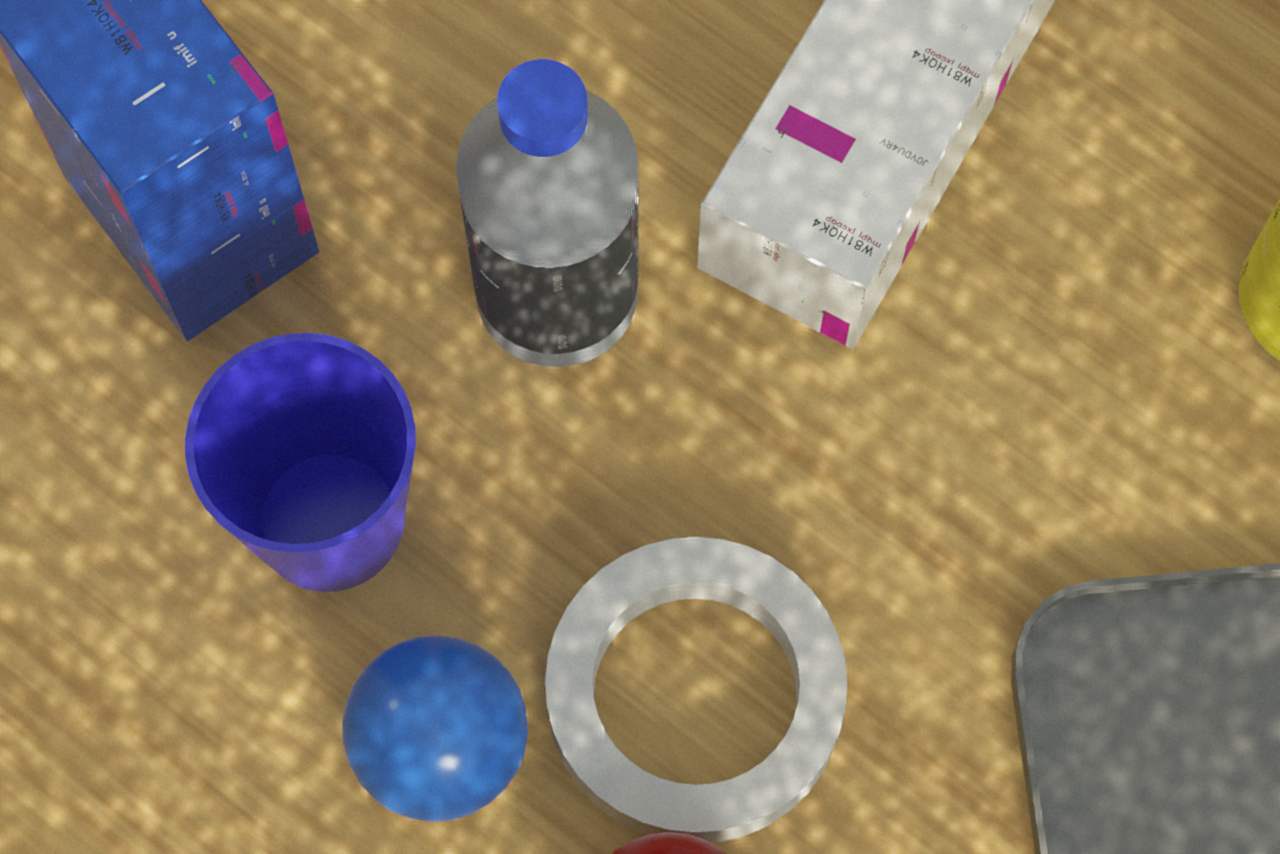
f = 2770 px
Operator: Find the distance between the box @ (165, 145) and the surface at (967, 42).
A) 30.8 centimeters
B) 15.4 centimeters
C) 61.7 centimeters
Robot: A
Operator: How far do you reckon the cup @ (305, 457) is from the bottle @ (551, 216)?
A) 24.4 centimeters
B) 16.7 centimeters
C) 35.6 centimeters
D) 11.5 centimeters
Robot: B
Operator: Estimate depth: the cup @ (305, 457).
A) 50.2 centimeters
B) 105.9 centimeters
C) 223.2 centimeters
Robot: B
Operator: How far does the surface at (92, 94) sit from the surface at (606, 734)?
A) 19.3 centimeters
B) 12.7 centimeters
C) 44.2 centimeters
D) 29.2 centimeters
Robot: D
